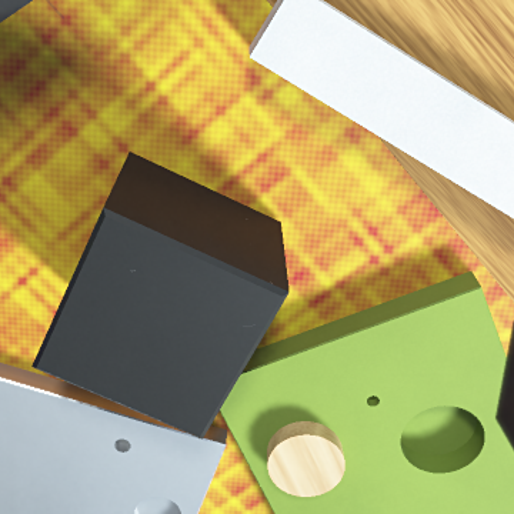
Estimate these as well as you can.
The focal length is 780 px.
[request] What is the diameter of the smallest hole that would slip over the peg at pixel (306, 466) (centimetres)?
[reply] 3
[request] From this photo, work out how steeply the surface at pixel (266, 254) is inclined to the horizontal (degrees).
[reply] 90
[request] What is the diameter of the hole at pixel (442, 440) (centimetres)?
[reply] 3
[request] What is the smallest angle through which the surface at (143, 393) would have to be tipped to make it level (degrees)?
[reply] 0
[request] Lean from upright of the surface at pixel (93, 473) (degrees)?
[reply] 90
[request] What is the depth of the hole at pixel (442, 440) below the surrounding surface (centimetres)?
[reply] 1
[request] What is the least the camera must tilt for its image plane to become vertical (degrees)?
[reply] 66
